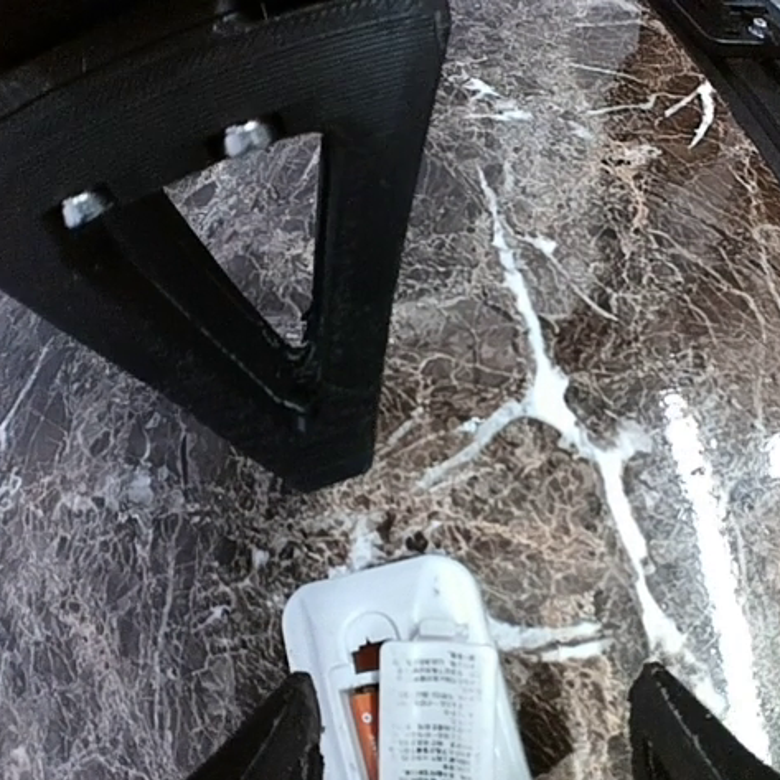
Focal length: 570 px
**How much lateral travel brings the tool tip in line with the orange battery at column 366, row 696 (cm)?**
Left 2.4 cm

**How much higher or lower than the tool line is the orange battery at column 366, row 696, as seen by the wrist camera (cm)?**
Down 1.9 cm

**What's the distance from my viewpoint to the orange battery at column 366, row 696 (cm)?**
11.2 cm

